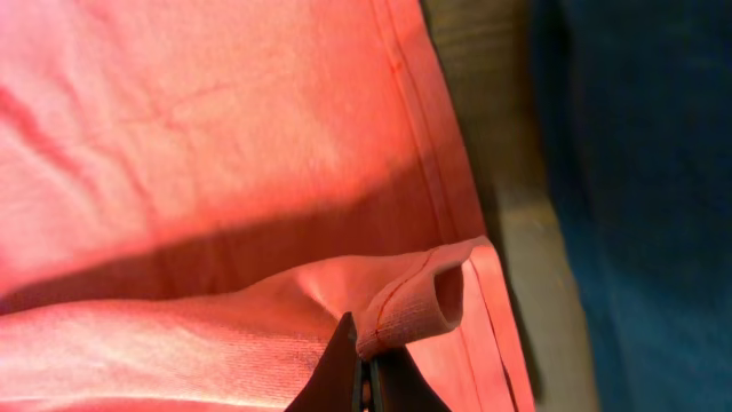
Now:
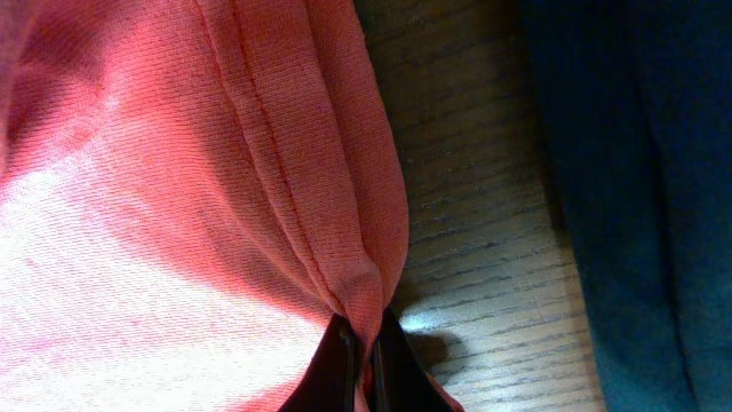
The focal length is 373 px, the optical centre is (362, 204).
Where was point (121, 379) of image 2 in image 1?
out of view
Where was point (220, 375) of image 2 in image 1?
out of view
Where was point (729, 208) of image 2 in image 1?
out of view
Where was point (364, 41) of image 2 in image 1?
[513, 311]
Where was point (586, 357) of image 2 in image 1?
out of view
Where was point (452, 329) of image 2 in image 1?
out of view
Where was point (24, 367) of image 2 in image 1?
out of view
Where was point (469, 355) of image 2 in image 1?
out of view
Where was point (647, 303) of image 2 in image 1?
out of view
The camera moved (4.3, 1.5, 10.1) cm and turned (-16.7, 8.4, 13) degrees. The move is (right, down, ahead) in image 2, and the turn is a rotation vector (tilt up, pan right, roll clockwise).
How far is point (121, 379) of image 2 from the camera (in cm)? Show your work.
Match in image 1: out of view, so can't triangulate
Depth by eye ≈ 10.8 cm
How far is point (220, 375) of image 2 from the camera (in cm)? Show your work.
Match in image 1: out of view, so can't triangulate
Depth by eye ≈ 10.6 cm
